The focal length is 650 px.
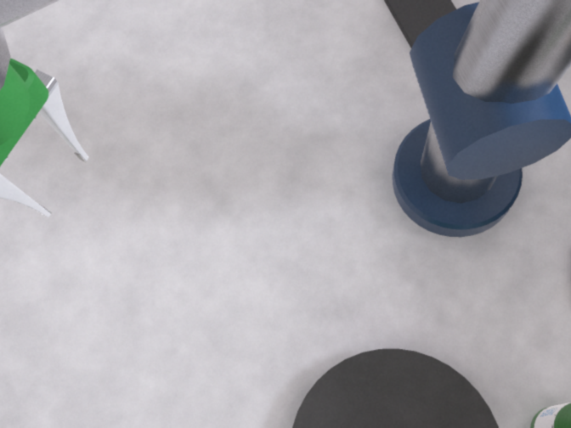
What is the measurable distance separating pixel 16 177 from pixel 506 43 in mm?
610

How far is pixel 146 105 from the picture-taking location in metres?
0.823

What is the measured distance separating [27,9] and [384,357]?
0.505 meters

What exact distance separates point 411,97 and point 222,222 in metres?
0.277

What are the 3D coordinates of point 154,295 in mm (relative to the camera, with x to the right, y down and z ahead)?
(-150, 93, 738)

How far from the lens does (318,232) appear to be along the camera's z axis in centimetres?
74.5

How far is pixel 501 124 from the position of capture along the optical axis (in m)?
0.500

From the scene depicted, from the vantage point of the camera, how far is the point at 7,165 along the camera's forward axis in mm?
813

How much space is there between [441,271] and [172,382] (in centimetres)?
31.9

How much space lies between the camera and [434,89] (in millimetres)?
547

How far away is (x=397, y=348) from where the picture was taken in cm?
67.3

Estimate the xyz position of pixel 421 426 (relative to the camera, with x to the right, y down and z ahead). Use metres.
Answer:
(0.138, 0.217, 0.662)

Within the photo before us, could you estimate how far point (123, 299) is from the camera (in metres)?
0.740

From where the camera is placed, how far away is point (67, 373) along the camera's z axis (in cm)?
71.7

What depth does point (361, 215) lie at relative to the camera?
74.8 cm

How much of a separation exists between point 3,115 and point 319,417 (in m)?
0.437

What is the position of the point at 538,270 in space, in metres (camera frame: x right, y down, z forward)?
(0.275, 0.062, 0.708)
